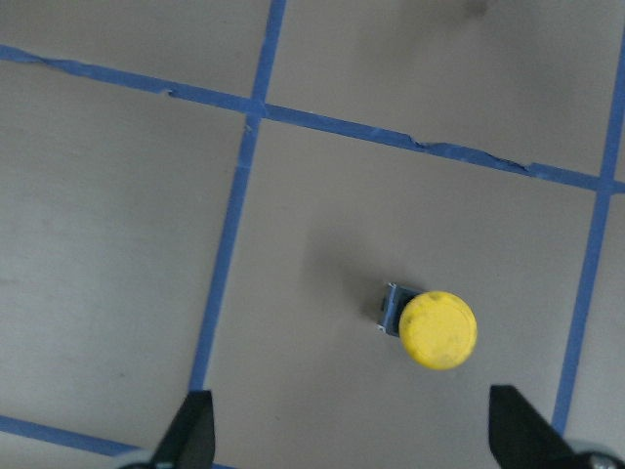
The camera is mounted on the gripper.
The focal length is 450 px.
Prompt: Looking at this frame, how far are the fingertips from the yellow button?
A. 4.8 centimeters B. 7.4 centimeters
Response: B

